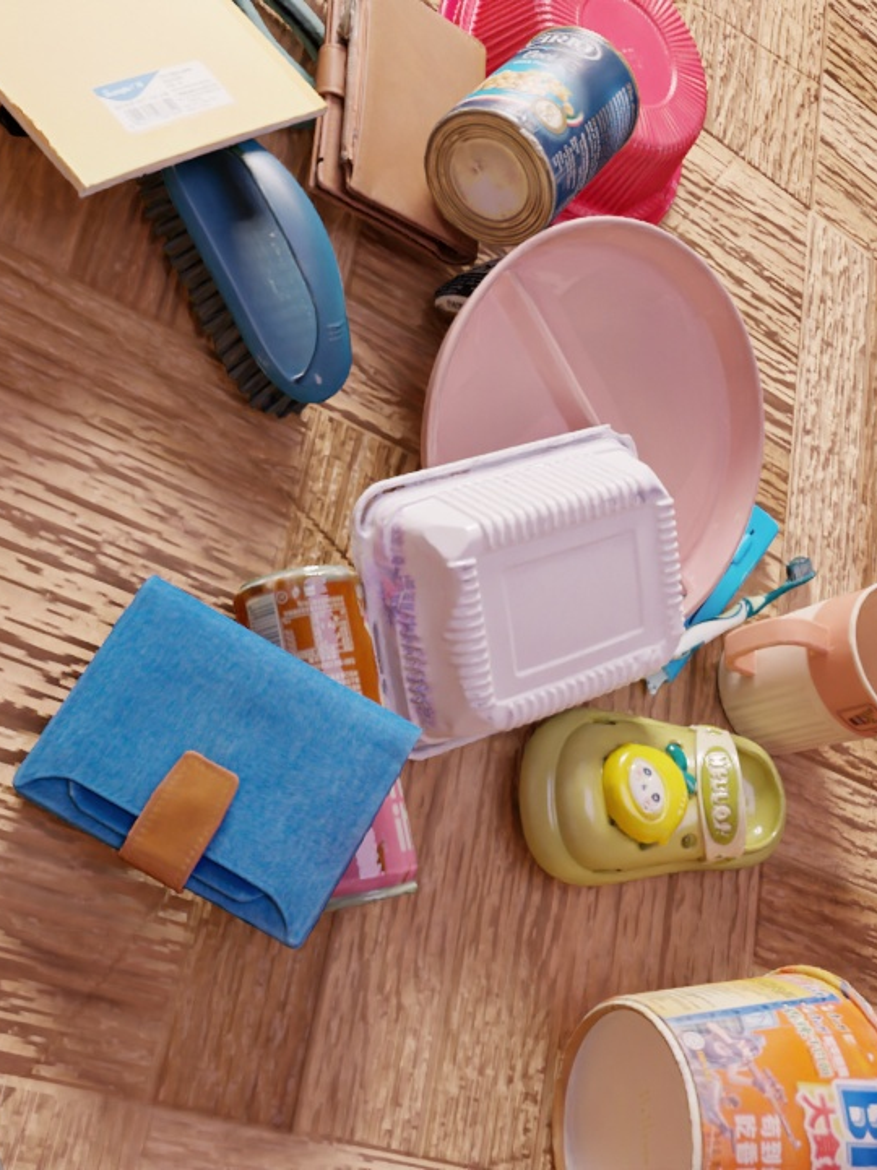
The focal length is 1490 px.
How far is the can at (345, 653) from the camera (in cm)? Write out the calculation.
Edges: (291, 567), (365, 902)
Physical size across the view ≈ 15.1 cm
Size in the image = sqrt((365 - 291)^2 + (902 - 567)^2) = 343 px
Depth = focal length * physical size / size in the image = 1490 * 15.1 / 343 = 65.6 cm
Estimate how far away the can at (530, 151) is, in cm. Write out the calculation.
Edges: (446, 220), (616, 50)
Physical size across the view ≈ 12.4 cm
Size in the image = sqrt((616 - 446)^2 + (220 - 50)^2) = 240 px
Depth = focal length * physical size / size in the image = 1490 * 12.4 / 240 = 77.0 cm
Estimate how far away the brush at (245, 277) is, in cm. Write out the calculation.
Edges: (203, 155), (323, 401)
Physical size across the view ≈ 12.7 cm
Size in the image = sqrt((323 - 203)^2 + (401 - 155)^2) = 274 px
Depth = focal length * physical size / size in the image = 1490 * 12.7 / 274 = 69.1 cm
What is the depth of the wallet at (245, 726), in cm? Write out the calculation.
Edges: (77, 681), (359, 844)
Physical size across the view ≈ 13.2 cm
Size in the image = sqrt((359 - 77)^2 + (844 - 681)^2) = 326 px
Depth = focal length * physical size / size in the image = 1490 * 13.2 / 326 = 60.3 cm
